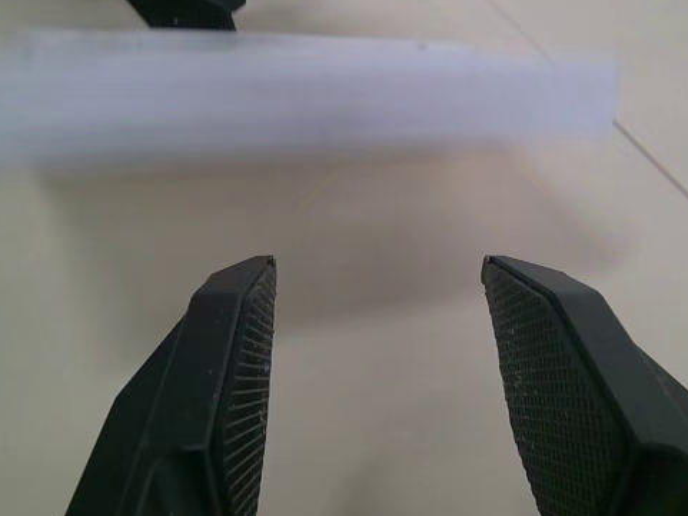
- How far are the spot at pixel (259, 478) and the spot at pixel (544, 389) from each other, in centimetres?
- 4.0 centimetres
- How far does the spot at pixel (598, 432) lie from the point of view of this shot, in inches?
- 2.5 inches
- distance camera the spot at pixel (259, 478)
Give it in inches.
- 3.1 inches
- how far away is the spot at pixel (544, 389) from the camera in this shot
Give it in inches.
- 3.0 inches
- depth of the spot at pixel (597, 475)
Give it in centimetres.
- 6.3 centimetres
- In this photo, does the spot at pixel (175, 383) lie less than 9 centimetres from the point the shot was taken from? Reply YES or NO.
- YES
